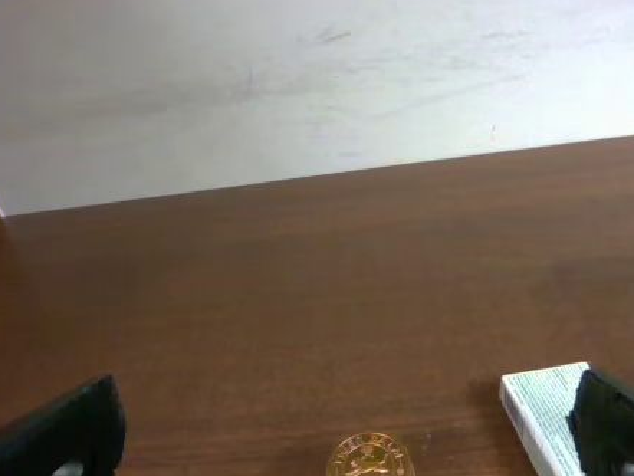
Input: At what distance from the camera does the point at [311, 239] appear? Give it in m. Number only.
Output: 0.490
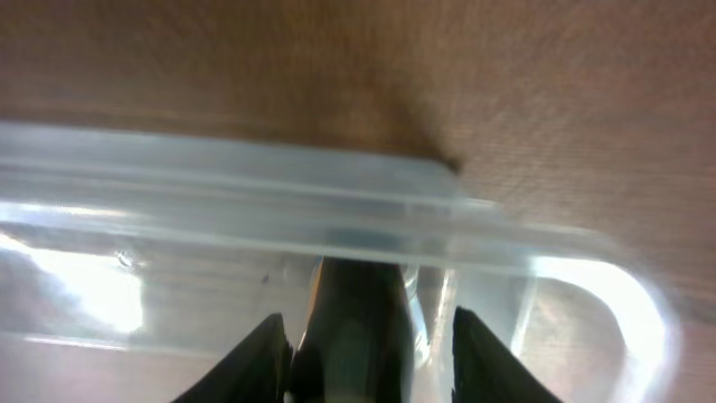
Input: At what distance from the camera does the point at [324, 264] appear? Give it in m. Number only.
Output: 0.166
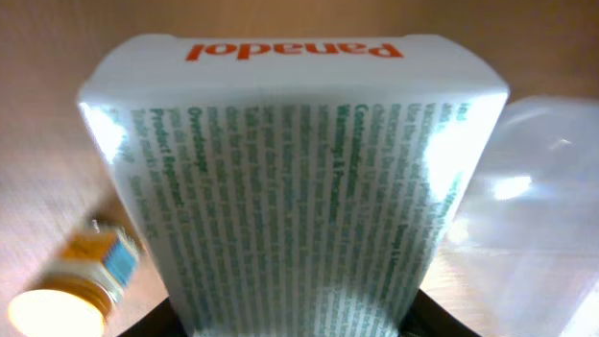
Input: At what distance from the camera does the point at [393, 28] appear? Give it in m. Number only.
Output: 0.152
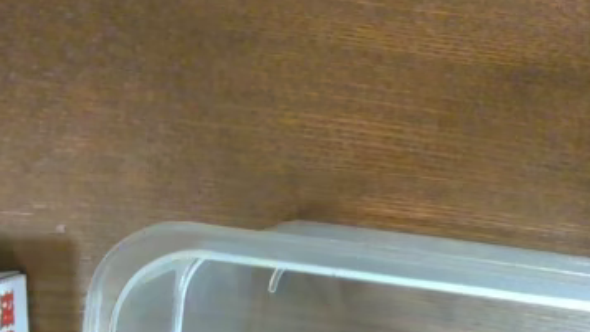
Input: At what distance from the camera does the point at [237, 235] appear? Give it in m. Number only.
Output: 0.112
